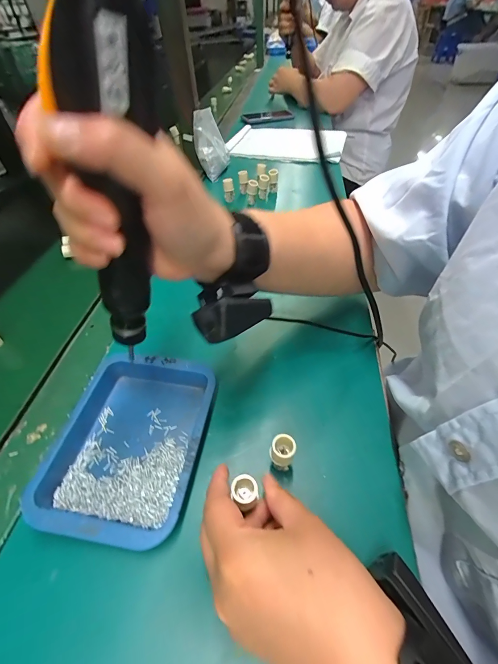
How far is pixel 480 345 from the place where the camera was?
0.171 m

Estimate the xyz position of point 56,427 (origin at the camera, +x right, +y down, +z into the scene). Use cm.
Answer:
(-18.3, 9.1, 29.1)

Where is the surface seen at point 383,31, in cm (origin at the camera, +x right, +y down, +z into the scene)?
(39.1, -87.3, 89.2)

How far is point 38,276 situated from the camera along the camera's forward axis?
0.483 metres

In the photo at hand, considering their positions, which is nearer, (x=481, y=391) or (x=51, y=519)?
(x=481, y=391)

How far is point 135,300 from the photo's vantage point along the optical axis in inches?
8.20

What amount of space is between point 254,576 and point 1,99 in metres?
2.777

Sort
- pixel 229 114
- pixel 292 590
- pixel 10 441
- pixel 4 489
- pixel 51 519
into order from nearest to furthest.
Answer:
1. pixel 292 590
2. pixel 51 519
3. pixel 4 489
4. pixel 10 441
5. pixel 229 114

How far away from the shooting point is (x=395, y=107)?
1059 millimetres

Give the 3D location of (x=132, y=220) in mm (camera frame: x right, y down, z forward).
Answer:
(-66, -63, 174)

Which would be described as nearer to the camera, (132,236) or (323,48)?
(132,236)

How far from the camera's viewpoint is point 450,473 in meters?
0.180

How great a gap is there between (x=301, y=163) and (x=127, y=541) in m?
0.771

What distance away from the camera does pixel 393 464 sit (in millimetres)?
275

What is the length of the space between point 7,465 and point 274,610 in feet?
0.839

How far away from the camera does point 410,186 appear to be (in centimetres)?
25.7

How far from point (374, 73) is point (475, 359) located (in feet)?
3.725

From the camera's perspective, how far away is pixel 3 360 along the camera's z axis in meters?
0.389

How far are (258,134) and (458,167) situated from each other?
80.0 centimetres

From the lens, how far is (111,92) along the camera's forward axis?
0.431 ft

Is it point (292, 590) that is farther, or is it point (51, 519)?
point (51, 519)

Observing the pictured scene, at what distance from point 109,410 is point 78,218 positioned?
0.663 feet

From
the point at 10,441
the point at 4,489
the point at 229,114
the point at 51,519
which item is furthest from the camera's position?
the point at 229,114
